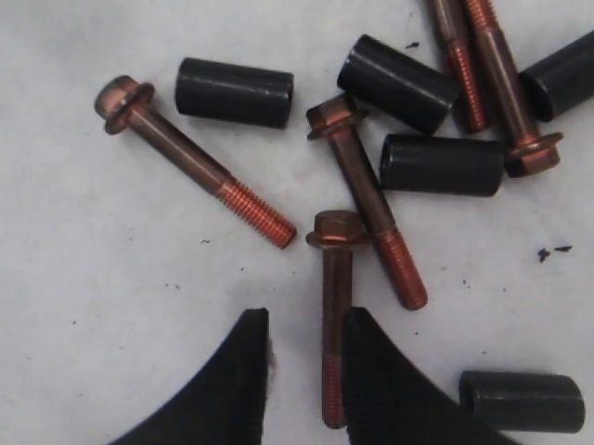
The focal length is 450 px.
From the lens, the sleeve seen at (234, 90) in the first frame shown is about 5.4 inches away.
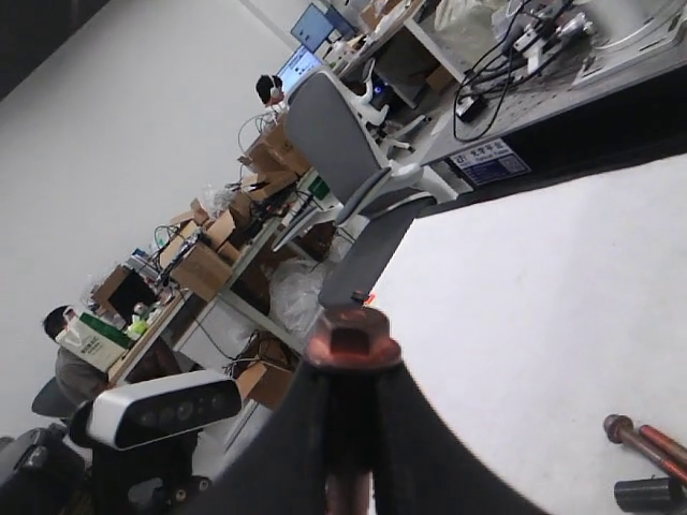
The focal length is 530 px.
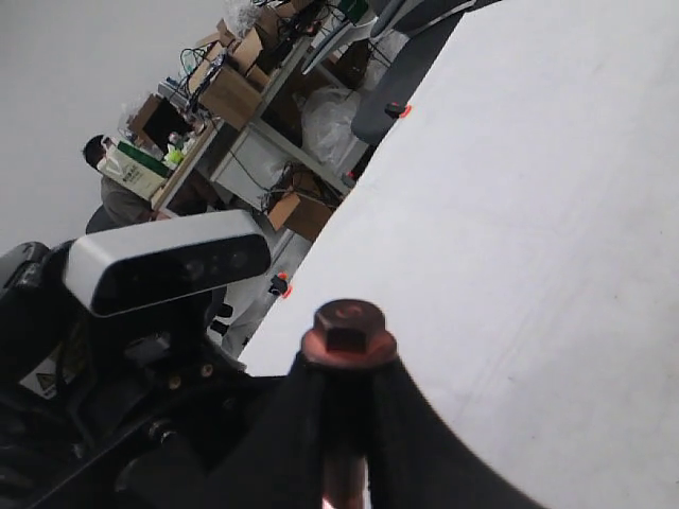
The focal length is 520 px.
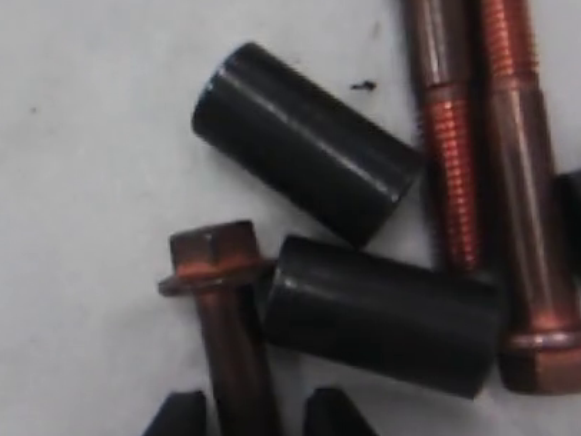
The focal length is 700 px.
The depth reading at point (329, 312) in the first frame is 6.0 inches.
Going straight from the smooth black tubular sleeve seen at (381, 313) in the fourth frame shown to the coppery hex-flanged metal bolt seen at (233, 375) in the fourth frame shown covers 1.0 inches.
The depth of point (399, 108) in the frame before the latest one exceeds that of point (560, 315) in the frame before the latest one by 14.9 inches.
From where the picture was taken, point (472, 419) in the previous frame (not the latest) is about 13.2 inches away.
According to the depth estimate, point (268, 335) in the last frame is 4.4 inches from the camera.
